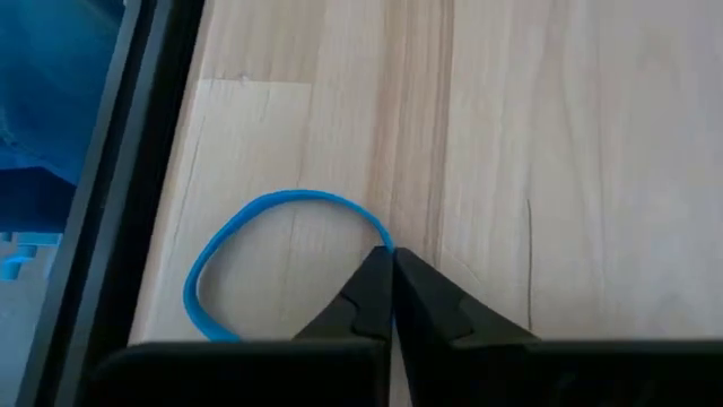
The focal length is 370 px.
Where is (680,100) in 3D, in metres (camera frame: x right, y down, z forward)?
(0.098, -0.031, 0.111)

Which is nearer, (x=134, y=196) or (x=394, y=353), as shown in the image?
(x=394, y=353)

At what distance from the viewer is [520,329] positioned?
2.49 inches

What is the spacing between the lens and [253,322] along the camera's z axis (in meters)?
0.11

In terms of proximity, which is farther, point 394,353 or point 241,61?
point 241,61

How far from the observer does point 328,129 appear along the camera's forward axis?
0.12 m

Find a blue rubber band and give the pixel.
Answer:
(284, 242)

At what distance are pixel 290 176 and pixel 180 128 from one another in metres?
0.04

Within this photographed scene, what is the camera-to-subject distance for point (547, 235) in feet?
0.35

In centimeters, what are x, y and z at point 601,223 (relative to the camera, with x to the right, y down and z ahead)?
(7.0, 0.6, 10.5)

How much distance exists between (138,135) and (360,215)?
0.266 feet

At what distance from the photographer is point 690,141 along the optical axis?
0.354ft

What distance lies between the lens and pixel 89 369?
0.11 m

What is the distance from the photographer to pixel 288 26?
0.428 feet

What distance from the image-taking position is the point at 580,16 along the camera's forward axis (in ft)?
0.39

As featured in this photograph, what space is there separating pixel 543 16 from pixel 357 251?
9.9cm
